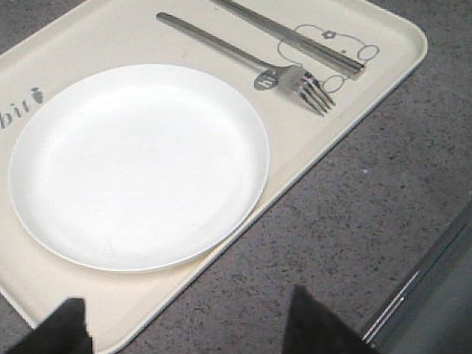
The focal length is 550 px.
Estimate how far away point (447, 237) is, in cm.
36.3
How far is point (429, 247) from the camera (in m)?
0.35
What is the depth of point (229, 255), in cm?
36.1
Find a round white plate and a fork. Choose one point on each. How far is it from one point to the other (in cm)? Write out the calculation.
Round white plate: at (139, 168), depth ≈ 40.2 cm
Fork: at (297, 81), depth ≈ 44.1 cm
Offset in the image plane ≈ 14.2 cm
Depth offset = 44.1 − 40.2 = 3.9 cm
Straight-line distance = √(offset in the image plane² + depth offset²) = √(14.2² + 3.9²) = 14.7 cm
